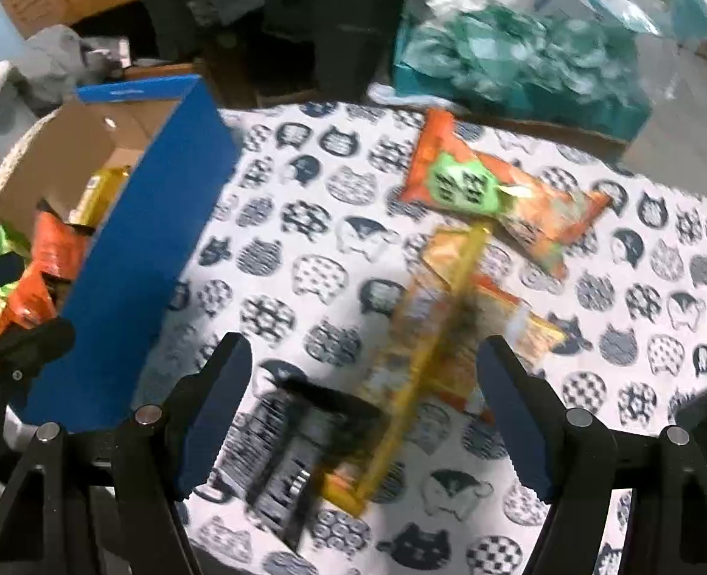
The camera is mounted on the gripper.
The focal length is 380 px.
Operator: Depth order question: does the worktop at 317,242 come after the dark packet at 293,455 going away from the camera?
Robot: yes
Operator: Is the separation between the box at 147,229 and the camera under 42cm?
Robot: yes
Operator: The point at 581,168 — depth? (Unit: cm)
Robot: 28.5cm
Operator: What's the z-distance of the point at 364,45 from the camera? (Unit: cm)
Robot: 36.9cm
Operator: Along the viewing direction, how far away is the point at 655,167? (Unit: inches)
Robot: 27.6in
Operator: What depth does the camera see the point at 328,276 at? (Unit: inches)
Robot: 11.6in
